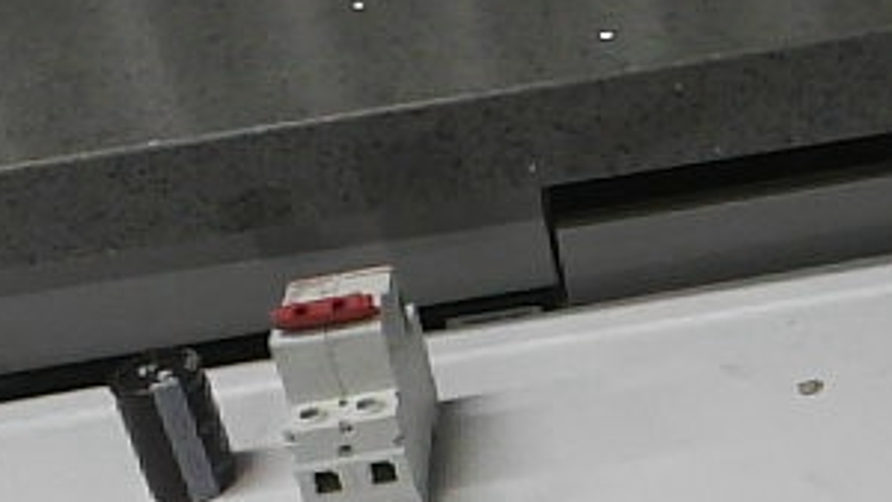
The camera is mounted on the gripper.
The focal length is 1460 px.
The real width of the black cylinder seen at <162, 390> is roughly 3 centimetres.
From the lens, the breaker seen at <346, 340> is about 45 centimetres away.
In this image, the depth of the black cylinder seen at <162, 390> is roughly 47 centimetres.
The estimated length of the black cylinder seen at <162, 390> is 5 centimetres.
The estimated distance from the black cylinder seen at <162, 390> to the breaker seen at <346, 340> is 7 centimetres.
